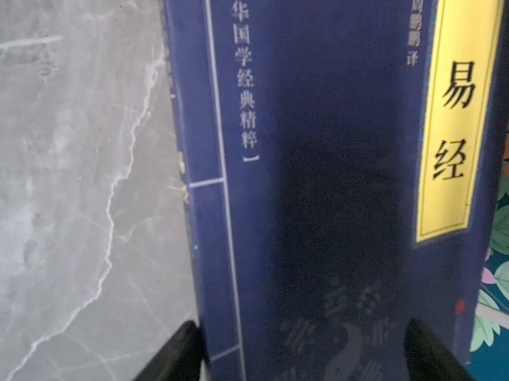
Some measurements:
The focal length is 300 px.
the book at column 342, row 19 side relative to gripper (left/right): Right
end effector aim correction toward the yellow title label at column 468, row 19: 6 centimetres right, then 8 centimetres up
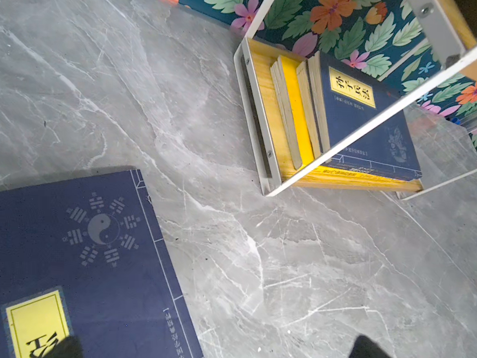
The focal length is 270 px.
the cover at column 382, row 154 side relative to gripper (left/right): Right
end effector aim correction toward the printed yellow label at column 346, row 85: 17 centimetres right, then 5 centimetres up
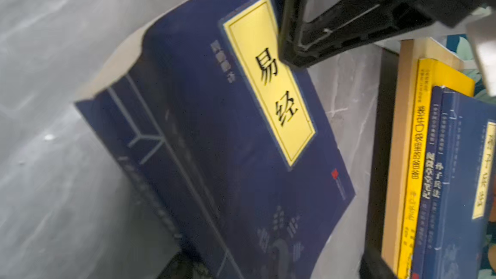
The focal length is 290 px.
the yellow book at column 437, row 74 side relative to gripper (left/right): Right
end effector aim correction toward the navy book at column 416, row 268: 12 centimetres right, then 14 centimetres down
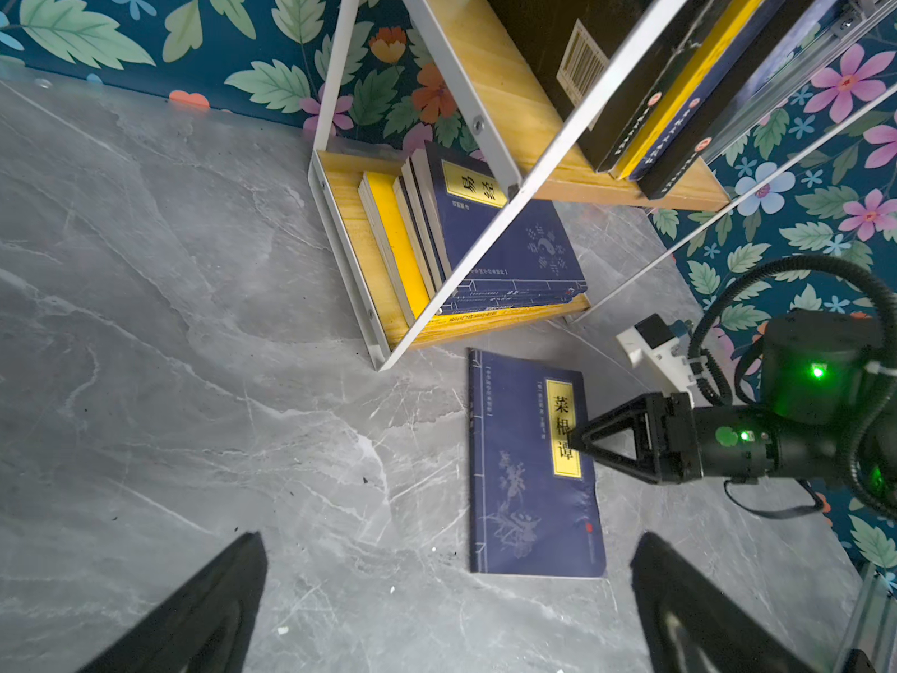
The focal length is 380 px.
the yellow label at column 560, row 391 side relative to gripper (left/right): Right
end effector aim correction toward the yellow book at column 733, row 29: 12 centimetres right, then 12 centimetres up
